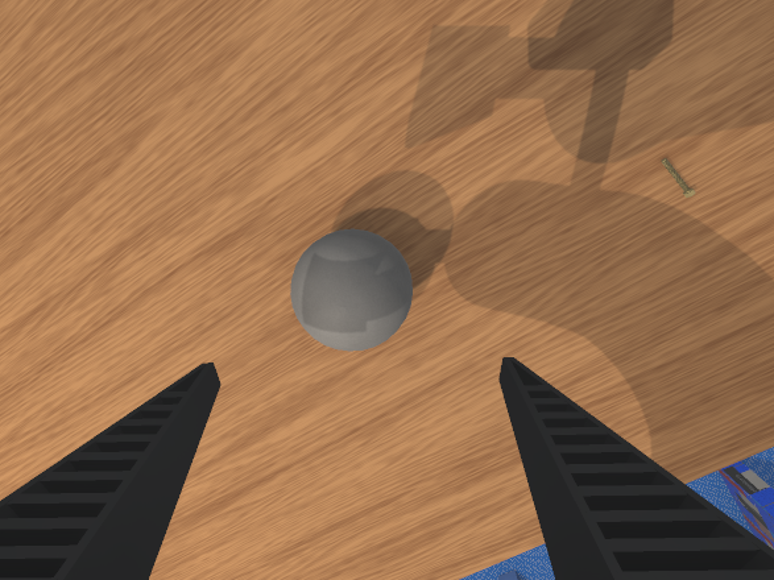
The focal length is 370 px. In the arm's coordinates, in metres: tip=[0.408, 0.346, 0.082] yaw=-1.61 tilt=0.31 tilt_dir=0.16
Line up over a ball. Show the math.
Ball: at (351, 290)
Going straight down, the gripper lands at: (372, 313)
Error right in the image ≈ -0.009 m
Error up in the image ≈ 0.012 m
Image right, in the arm's axes = (cos(yaw), sin(yaw)) = (cos(-1.61), sin(-1.61)) = (-0.039, -0.999)
Image up, in the arm's axes = (-sin(yaw), cos(yaw)) = (0.999, -0.039)
Move = error right × image right + error up × image up = -0.009 × (-0.039, -0.999) + 0.012 × (0.999, -0.039) = (0.012, 0.009) m
Goal = tip + move = (0.408, 0.346) + (0.012, 0.009) = (0.420, 0.355) m
Length of the move = √(0.012² + 0.009²) = 0.015 m
Lined up to begin with (within 0.02 m)? 0.015 < 0.02, so yes
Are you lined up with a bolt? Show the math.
Bolt: at (678, 178)
Going straight down, the gripper lands at: (372, 313)
Error right in the image ≈ 0.169 m
Error up in the image ≈ 0.059 m
Image right, in the arm's axes = (cos(yaw), sin(yaw)) = (cos(-1.61), sin(-1.61)) = (-0.039, -0.999)
Image up, in the arm's axes = (-sin(yaw), cos(yaw)) = (0.999, -0.039)
Move = error right × image right + error up × image up = 0.169 × (-0.039, -0.999) + 0.059 × (0.999, -0.039) = (0.052, -0.171) m
Goal = tip + move = (0.408, 0.346) + (0.052, -0.171) = (0.460, 0.175) m
Length of the move = √(0.052² + (-0.171)²) = 0.179 m
Lined up (within 0.02 m)? 0.179 ≥ 0.02, so no
